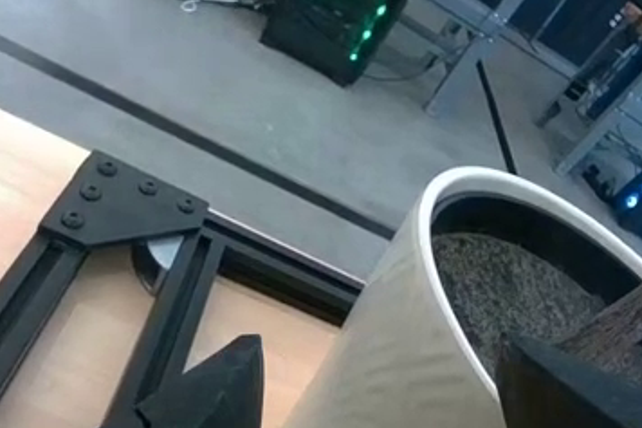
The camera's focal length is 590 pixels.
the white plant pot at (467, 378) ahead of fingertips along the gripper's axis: 8 mm
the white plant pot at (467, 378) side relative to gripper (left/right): right
